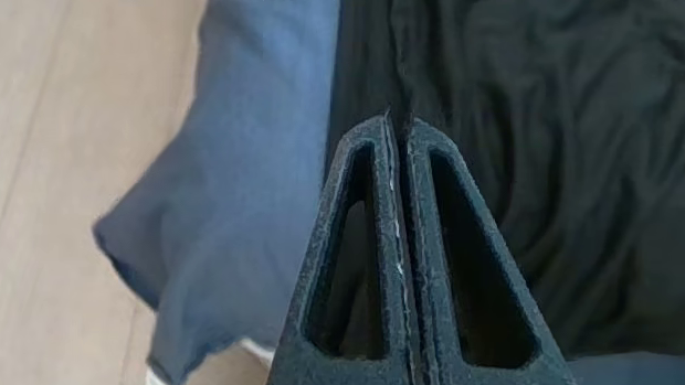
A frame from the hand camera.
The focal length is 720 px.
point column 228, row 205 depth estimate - 45.7 centimeters
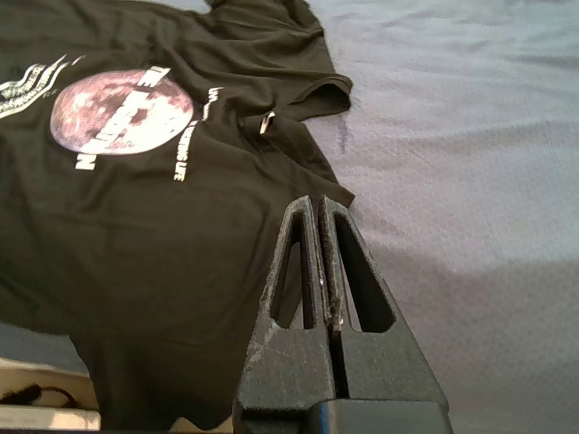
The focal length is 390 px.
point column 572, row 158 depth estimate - 30.7 centimeters
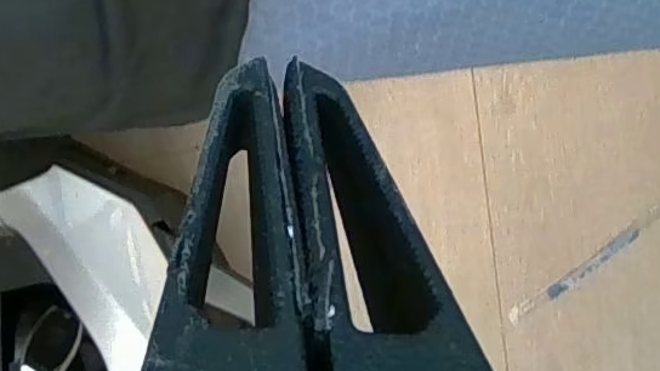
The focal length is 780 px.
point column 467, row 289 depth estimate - 90.6 centimeters
